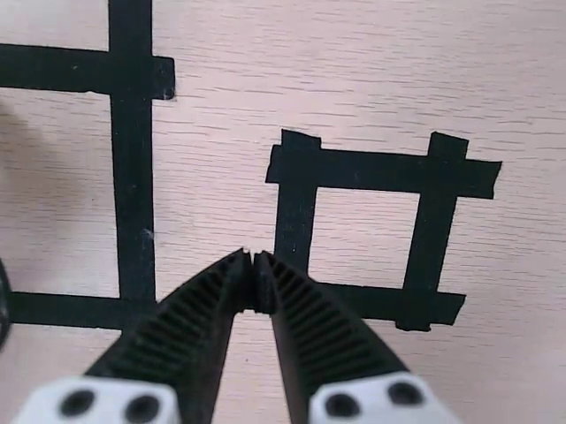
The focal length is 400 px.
Estimate the distance from the camera to the spot at (56,96).
A. 53 centimeters B. 90 centimeters C. 18 centimeters D. 31 centimeters
Answer: C
What's the distance from my viewpoint to the spot at (101,332)?
A. 46 centimeters B. 100 centimeters C. 21 centimeters D. 10 centimeters
Answer: C
Depth check: is the spot at (415,361) in front of the spot at (80,105) from the camera's point of view?
A. No B. Yes
Answer: A
Estimate the distance from the camera to the spot at (382,407).
A. 3 centimeters B. 7 centimeters C. 34 centimeters D. 16 centimeters
Answer: B
